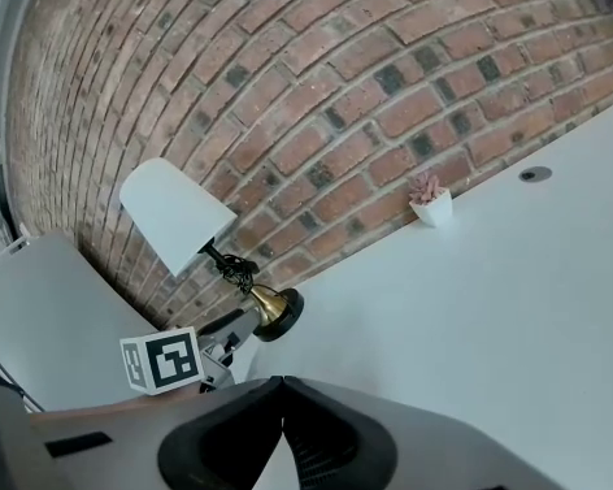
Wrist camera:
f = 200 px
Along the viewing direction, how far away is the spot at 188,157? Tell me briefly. The estimated depth of the spot at 188,157 from the camera is 0.367m.
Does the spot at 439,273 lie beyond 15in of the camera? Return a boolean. false
